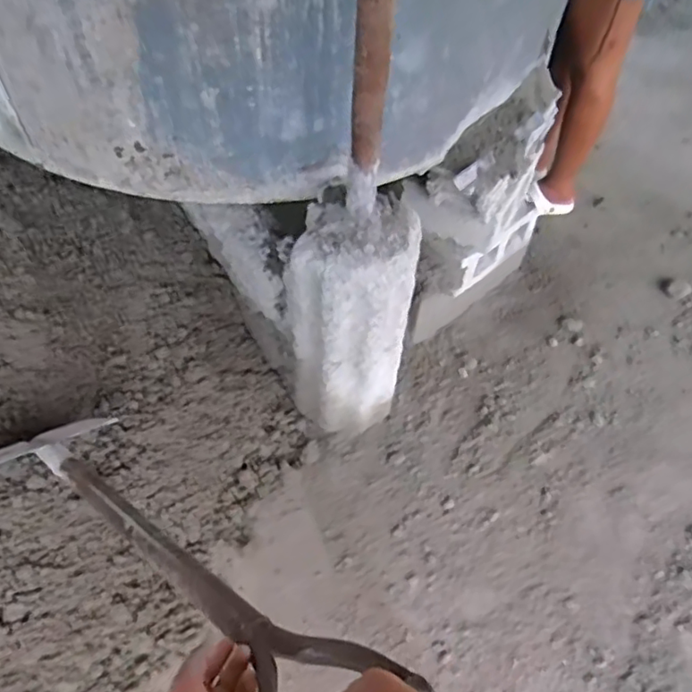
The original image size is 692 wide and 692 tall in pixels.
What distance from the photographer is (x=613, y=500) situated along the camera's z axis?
1.321 metres

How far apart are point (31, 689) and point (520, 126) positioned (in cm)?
132.0

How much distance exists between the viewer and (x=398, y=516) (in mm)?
1265

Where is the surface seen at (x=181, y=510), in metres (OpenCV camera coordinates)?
(-0.328, 0.330, 1.202)

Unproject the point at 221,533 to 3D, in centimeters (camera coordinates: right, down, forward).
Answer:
(-25.5, 38.3, 123.1)

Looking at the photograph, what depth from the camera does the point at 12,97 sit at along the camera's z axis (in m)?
0.927

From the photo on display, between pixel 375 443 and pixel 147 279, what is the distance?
610 millimetres

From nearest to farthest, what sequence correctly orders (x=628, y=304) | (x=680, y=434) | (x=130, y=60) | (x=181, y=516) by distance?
(x=130, y=60), (x=181, y=516), (x=680, y=434), (x=628, y=304)

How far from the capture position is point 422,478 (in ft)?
4.358

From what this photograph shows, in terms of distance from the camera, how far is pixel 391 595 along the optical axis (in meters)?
1.200

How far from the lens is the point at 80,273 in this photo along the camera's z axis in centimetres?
121.6

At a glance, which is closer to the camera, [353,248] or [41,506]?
[353,248]

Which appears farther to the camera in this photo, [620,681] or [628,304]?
[628,304]

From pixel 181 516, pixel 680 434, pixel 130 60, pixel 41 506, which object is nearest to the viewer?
pixel 130 60

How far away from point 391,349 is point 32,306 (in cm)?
68.0

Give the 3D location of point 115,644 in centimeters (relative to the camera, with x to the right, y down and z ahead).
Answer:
(-41.4, 53.7, 108.3)

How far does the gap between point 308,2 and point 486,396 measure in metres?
0.964

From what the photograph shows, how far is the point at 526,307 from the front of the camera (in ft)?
5.264

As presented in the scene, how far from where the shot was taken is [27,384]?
1.147 metres

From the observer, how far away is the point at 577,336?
1.568 m

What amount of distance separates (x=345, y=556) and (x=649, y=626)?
1.982 feet

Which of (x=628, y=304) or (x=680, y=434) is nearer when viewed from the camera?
(x=680, y=434)

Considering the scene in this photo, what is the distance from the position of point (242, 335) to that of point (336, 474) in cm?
36.7
